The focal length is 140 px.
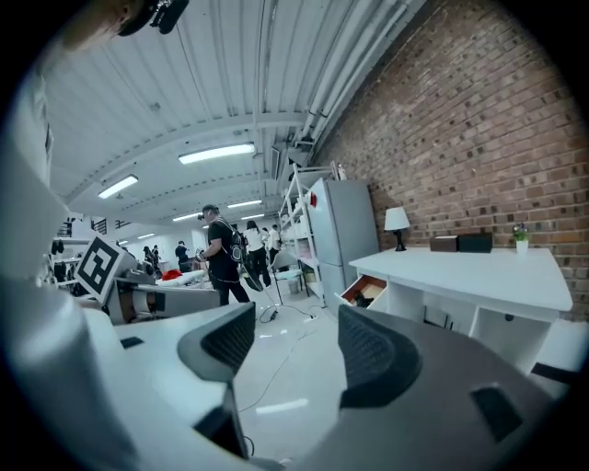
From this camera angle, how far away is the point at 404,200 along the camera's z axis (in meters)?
1.026

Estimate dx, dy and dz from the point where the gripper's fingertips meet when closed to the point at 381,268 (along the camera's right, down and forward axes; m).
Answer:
(0.550, 0.152, 0.685)

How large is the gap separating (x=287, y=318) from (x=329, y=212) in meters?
1.428

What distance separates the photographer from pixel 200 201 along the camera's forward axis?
12.793ft

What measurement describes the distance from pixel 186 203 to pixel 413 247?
550.5 centimetres

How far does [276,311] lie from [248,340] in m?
2.040

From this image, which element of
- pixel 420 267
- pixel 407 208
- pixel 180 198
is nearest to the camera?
pixel 420 267

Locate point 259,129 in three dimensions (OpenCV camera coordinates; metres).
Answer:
(-0.623, -1.800, 1.955)

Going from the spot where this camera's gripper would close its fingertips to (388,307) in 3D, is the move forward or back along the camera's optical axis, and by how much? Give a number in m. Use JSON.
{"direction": "forward", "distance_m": 0.622}

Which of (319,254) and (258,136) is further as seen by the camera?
(258,136)

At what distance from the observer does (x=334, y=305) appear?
145.9 centimetres

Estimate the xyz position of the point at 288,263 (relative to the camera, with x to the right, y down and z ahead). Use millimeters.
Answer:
(-133, 482, 2389)

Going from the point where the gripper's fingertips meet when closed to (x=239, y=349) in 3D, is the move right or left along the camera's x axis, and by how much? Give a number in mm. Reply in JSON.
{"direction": "left", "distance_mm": 29}

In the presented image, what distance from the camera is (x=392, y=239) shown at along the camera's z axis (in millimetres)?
1239

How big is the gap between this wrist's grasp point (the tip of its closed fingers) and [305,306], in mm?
2010

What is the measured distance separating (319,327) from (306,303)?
630 millimetres

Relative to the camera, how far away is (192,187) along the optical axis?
3054mm

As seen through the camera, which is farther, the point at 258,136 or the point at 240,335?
the point at 258,136

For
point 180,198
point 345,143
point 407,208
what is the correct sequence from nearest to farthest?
point 407,208, point 345,143, point 180,198

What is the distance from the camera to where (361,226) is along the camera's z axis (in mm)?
1309

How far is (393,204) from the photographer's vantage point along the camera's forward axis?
3.793ft

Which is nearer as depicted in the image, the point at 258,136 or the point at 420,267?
the point at 420,267

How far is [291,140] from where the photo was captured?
7.731 feet

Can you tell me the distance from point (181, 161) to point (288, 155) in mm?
1837

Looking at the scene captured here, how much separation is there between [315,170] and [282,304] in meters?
2.104

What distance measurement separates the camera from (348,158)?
164.2cm

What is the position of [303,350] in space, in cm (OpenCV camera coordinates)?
(6.6, 105.8, 107.3)
